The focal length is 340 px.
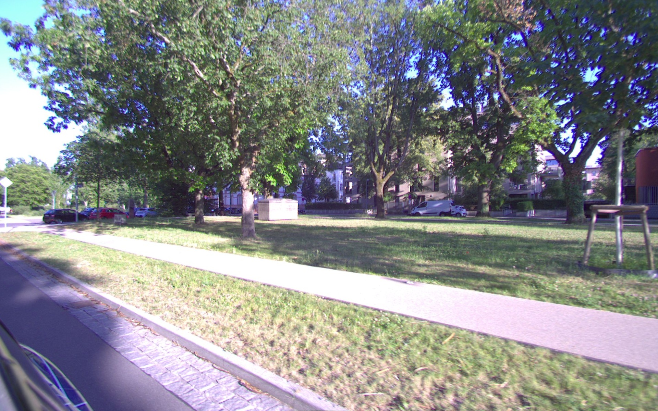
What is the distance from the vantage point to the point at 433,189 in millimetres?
54173

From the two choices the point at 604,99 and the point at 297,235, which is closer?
the point at 604,99

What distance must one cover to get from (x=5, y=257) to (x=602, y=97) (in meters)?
16.1

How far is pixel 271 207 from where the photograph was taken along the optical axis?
25.9 meters

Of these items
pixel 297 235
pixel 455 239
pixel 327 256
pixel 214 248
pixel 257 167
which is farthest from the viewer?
pixel 297 235

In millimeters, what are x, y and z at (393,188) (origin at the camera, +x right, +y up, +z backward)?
(11829, 2570, -58458)

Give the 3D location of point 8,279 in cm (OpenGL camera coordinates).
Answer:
(-680, -157, -737)

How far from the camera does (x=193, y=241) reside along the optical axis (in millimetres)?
12282

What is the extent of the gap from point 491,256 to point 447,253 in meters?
1.05

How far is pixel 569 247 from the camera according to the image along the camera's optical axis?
894cm

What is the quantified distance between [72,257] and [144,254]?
2231 mm

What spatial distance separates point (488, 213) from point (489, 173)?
3201 mm

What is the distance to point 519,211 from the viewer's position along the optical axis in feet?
133

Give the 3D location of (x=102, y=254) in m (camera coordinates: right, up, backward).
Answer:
(-6.56, -1.45, -10.11)

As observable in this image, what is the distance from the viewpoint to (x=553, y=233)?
13.2 meters

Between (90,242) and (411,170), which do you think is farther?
(411,170)

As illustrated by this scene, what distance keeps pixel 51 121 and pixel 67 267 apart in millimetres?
13855

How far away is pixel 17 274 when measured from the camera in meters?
8.00

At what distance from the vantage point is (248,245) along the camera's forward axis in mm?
10793

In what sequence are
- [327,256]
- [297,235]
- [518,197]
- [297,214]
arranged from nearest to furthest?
1. [327,256]
2. [297,235]
3. [297,214]
4. [518,197]

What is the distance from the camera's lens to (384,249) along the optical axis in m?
9.22

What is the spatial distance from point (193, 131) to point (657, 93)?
11.9 m

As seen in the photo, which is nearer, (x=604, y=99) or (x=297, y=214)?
(x=604, y=99)
